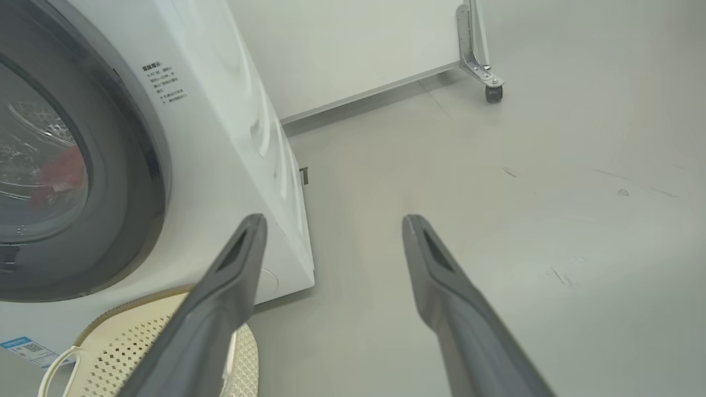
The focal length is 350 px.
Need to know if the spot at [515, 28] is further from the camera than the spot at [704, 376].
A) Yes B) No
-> A)
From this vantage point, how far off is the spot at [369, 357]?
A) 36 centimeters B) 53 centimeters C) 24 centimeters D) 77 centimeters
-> B)
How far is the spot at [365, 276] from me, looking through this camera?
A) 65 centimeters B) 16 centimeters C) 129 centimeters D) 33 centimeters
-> A)
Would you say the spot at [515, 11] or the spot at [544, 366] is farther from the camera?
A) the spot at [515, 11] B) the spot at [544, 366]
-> A)
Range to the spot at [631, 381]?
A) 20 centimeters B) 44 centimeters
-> B)
